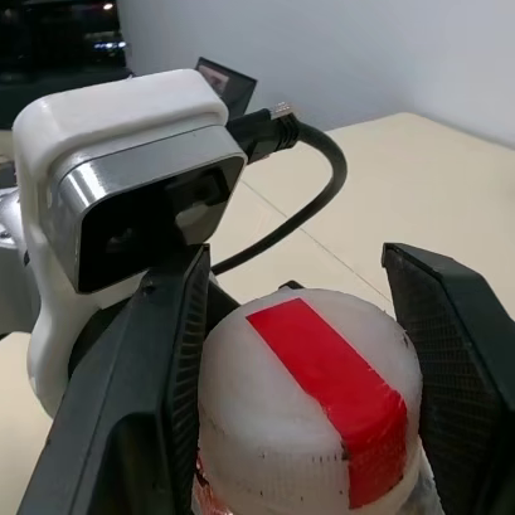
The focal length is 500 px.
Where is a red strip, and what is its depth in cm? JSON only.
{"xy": [367, 411], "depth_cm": 7.4}
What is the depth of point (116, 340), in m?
0.070
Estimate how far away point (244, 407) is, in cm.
7.8
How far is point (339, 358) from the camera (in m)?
0.082
